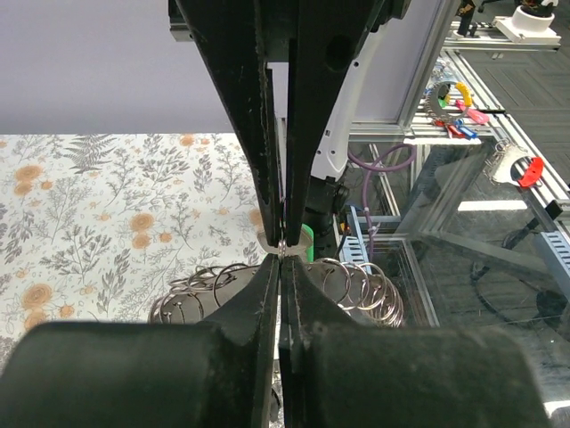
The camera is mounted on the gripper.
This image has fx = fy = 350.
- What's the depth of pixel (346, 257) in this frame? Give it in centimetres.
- About 57.3 cm from the camera.
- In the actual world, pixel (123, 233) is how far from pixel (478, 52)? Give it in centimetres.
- It comes to 119.3 cm.
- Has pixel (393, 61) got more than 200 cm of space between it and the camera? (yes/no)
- No
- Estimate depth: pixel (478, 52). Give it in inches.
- The camera is 44.0 in from pixel (478, 52).
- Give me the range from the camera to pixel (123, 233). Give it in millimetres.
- I'd estimate 577 mm.
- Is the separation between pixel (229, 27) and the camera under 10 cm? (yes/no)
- Yes
